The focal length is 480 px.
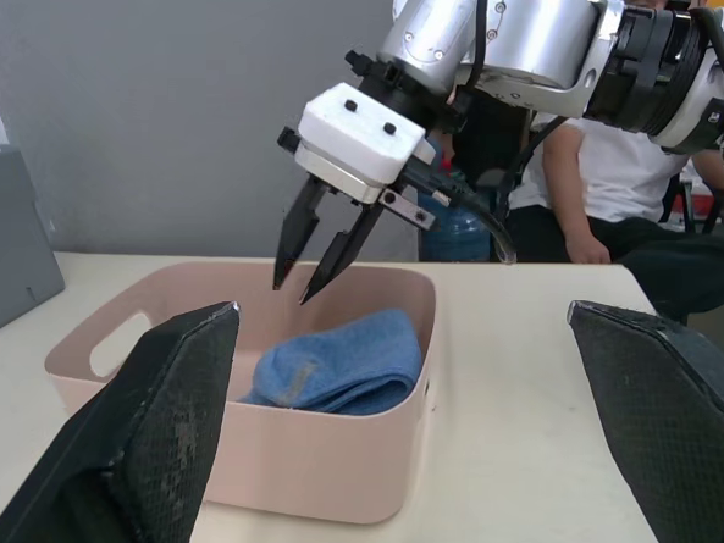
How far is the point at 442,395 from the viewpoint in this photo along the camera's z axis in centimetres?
38.6

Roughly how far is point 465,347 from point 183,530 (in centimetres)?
39.1

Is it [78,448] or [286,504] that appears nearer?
[78,448]

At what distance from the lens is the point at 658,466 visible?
0.236 ft

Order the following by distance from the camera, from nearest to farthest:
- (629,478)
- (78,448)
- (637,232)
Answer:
(78,448) → (629,478) → (637,232)

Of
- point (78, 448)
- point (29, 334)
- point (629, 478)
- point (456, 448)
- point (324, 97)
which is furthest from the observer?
point (29, 334)

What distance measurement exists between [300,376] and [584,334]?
0.232 metres

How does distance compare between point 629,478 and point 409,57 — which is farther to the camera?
point 409,57

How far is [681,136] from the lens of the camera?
0.855ft

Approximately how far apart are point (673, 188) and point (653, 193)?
116 millimetres

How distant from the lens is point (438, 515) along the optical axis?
292 millimetres

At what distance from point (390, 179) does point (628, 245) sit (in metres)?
1.001

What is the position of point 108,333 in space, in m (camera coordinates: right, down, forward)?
(-0.187, 0.046, 0.352)

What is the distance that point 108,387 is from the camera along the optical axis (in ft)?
0.218

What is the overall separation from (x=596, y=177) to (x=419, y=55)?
103.9cm

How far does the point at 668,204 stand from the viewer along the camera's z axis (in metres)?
1.209

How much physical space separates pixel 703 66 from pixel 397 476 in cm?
26.8

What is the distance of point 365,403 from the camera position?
288 millimetres

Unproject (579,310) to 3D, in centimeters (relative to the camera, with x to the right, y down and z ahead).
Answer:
(4.3, 0.8, 9.4)

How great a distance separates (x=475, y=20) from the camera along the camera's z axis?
24.8 centimetres

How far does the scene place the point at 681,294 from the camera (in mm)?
911

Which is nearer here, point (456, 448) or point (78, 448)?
point (78, 448)

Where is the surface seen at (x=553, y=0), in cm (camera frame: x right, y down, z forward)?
(9.6, -13.6, 23.6)
